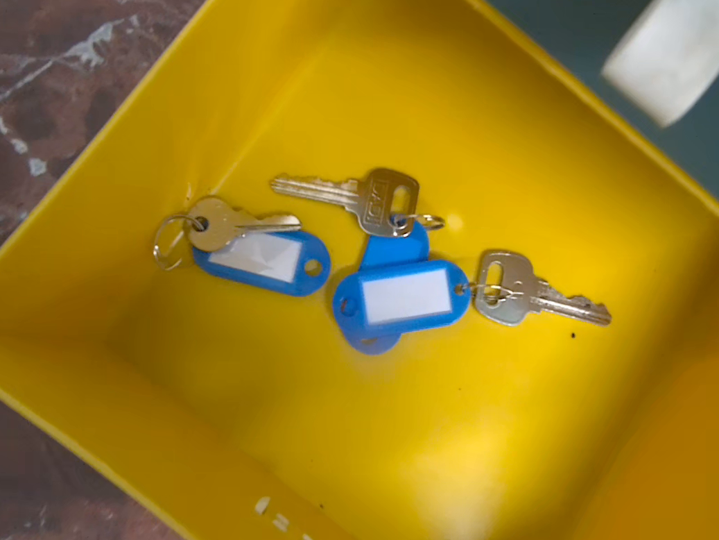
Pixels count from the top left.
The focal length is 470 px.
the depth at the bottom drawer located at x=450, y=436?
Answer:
0.162 m
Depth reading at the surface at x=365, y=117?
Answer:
0.181 m
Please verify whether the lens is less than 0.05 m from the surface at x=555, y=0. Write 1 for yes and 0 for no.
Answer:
0
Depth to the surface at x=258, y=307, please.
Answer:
0.169 m
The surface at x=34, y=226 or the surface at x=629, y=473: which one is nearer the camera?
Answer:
the surface at x=34, y=226
